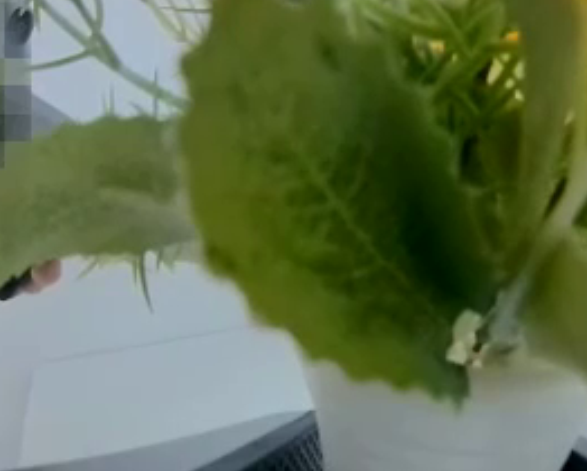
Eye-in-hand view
Which of the spot at pixel x=218, y=324 and the spot at pixel x=220, y=364 is at the front, depth-wise?
Answer: spot at pixel x=220, y=364
How far back from the lens is the spot at pixel x=140, y=310 in mm? A rough figure will do.
Answer: 486
Which is the closer of the two, the spot at pixel x=256, y=411 or the spot at pixel x=184, y=19?
Answer: spot at pixel x=256, y=411
Estimate the distance from the camera to the spot at pixel x=157, y=326. Give it in mm. A rough figure will do.
Answer: 499
